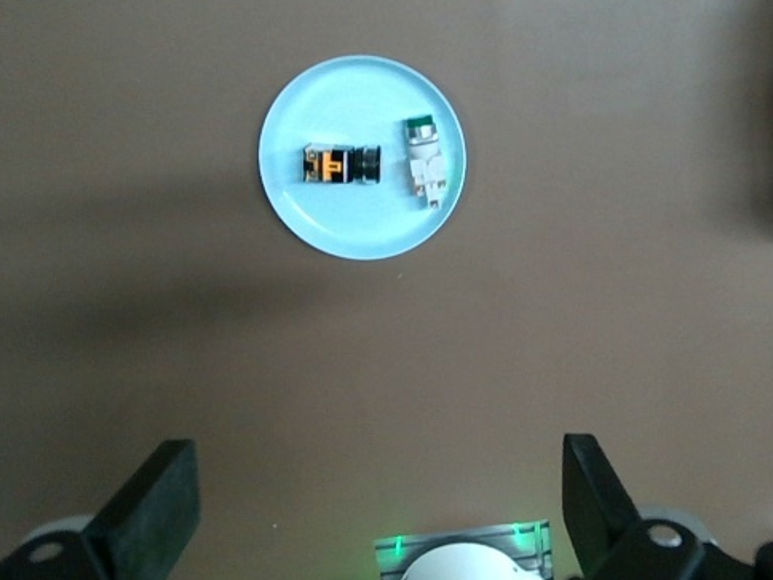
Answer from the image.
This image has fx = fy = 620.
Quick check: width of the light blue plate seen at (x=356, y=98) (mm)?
about 185 millimeters
